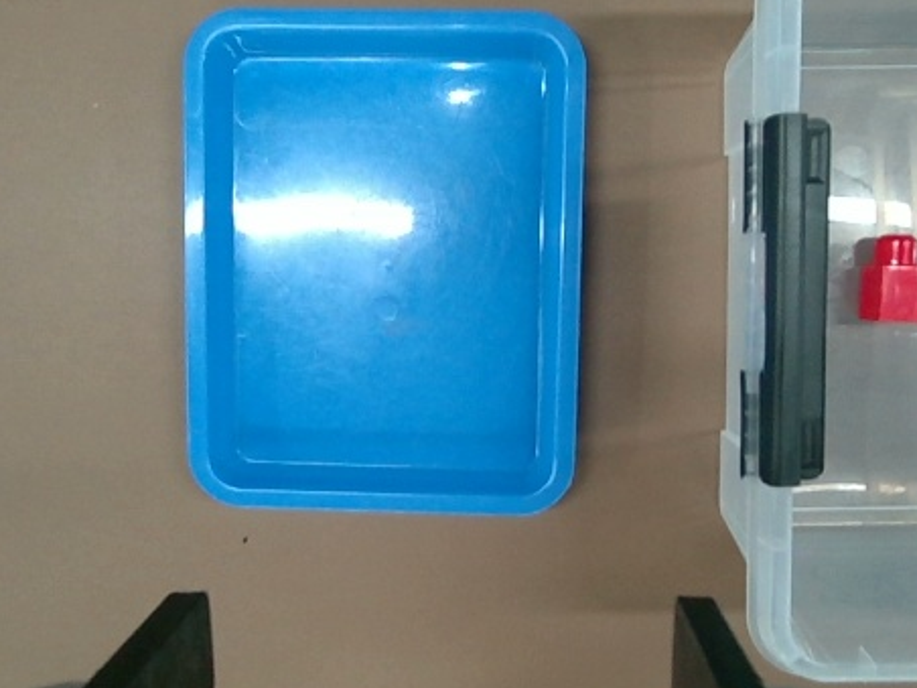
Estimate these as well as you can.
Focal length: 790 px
The end effector reaches the red block at pixel (897,281) with its fingertips after moving 0.271m to the right, 0.074m up and 0.346m forward.
The lateral correction needed for the blue tray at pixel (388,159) is to the left.
To face the blue tray head-on, the arm should shift in its camera frame up.
From the lens, the blue tray is about 0.542m away.
